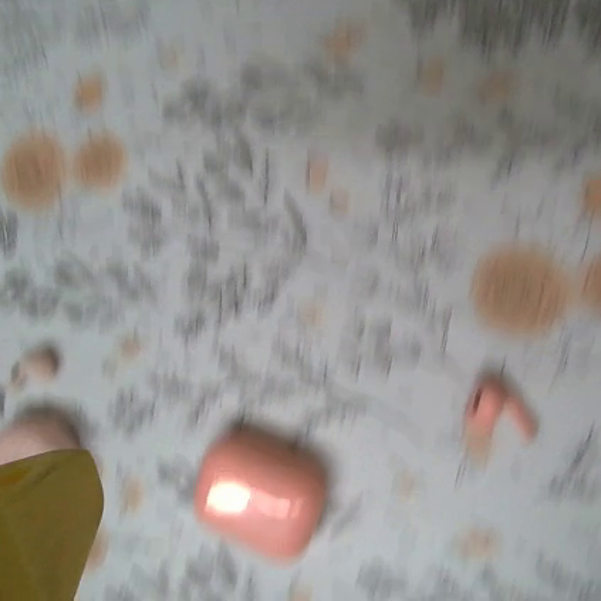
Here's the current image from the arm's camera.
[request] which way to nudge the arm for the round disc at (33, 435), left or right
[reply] left
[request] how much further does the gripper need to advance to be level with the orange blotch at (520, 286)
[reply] about 14.5 cm
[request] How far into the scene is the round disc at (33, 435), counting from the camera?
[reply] about 27.5 cm
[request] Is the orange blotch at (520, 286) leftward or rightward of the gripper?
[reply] right
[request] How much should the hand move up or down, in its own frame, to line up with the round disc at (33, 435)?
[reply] down 12.4 cm
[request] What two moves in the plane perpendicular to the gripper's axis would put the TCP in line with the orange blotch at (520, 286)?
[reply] right 7.2 cm, down 4.1 cm
